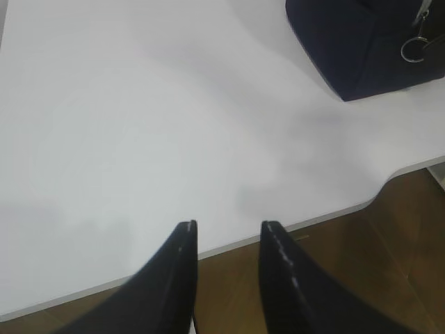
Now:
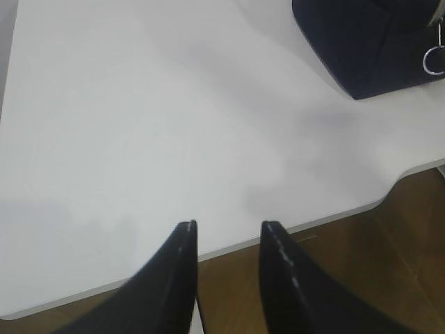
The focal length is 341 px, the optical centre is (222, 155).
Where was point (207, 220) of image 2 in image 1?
[204, 220]
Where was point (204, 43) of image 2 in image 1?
[197, 45]
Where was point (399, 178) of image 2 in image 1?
[389, 178]
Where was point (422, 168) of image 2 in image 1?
[411, 168]
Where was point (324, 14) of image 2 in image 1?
[315, 17]
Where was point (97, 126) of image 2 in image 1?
[91, 128]
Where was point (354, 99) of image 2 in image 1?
[344, 100]
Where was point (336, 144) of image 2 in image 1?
[327, 145]
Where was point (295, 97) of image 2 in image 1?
[288, 98]
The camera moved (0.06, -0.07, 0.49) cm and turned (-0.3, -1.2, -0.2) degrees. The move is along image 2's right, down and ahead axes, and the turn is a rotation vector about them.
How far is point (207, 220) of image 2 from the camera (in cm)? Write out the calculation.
Match in image 1: (204, 220)
Lens distortion: small
Corrected for the turn = (204, 220) rotated by (0.3, 1.2, 0.2) degrees = (211, 218)
Shift in x = 211 - 207 = 4 px, too small to triangulate
Estimated depth ≈ 37.7 cm
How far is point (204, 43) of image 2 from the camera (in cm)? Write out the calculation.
Match in image 1: (197, 45)
Lens distortion: small
Corrected for the turn = (197, 45) rotated by (0.3, 1.2, 0.2) degrees = (205, 43)
Shift in x = 205 - 204 = 1 px, too small to triangulate
Estimated depth ≈ 55.8 cm
